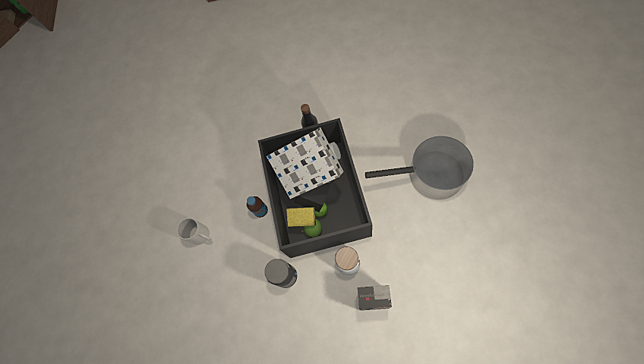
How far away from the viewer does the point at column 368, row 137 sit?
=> roughly 142 centimeters
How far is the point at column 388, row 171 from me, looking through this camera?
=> roughly 122 centimeters
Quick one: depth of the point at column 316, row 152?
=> roughly 111 centimeters
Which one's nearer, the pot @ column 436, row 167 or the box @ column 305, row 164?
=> the box
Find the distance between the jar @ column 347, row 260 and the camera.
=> roughly 113 centimeters
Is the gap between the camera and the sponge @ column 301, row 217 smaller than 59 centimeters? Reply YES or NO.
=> NO
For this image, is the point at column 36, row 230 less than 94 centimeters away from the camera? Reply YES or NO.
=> NO
